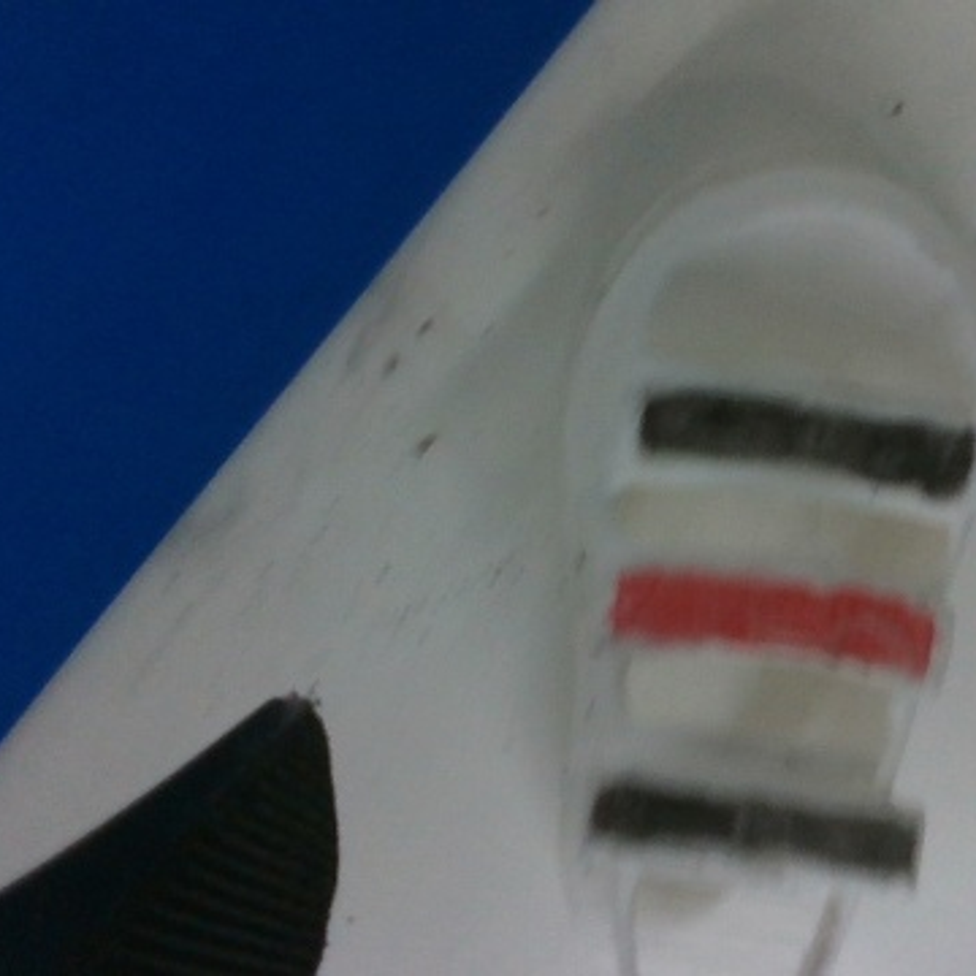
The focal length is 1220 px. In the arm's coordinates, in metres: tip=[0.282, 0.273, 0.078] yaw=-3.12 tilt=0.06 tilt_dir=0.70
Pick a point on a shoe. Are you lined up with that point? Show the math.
Shoe: at (774, 581)
Spot straight below the gripper: (701, 648)
Offset right in the picture ≈ 0.009 m
Offset up in the picture ≈ 0.008 m
Picture right, in the arm's axes = (cos(yaw), sin(yaw)) = (cos(-3.12), sin(-3.12)) = (-1.000, -0.022)
Picture up, in the arm's axes = (-sin(yaw), cos(yaw)) = (0.022, -1.000)
Move = offset right × picture right + offset up × picture up = 0.009 × (-1.000, -0.022) + 0.008 × (0.022, -1.000) = (-0.009, -0.008) m
Goal = tip + move = (0.282, 0.273) + (-0.009, -0.008) = (0.273, 0.265) m
Distance to move = √((-0.009)² + (-0.008)²) = 0.012 m
Lined up (within 0.02 m)? 0.012 < 0.02, so yes
